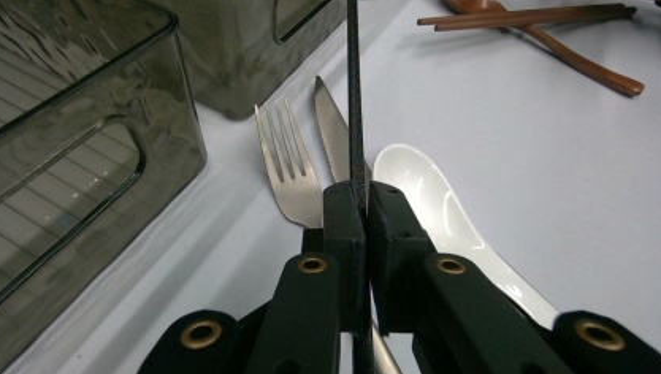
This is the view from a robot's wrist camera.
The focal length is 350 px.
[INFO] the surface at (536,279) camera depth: 16.6 cm
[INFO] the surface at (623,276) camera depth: 17.4 cm
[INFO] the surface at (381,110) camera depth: 21.8 cm
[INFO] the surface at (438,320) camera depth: 6.1 cm
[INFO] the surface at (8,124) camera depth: 8.4 cm
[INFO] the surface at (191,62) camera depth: 17.5 cm
